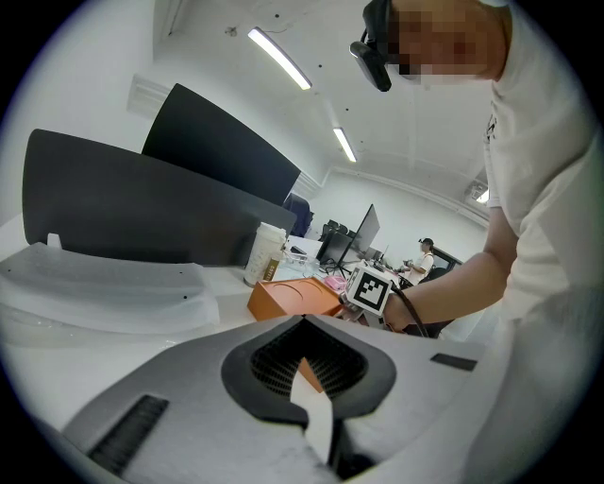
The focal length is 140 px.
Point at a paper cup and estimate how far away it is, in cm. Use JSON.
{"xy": [264, 250], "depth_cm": 38.7}
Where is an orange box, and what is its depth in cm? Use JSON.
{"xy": [292, 299], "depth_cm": 33.5}
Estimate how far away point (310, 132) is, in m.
3.60
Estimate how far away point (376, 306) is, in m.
0.21
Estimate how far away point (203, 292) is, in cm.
23.7
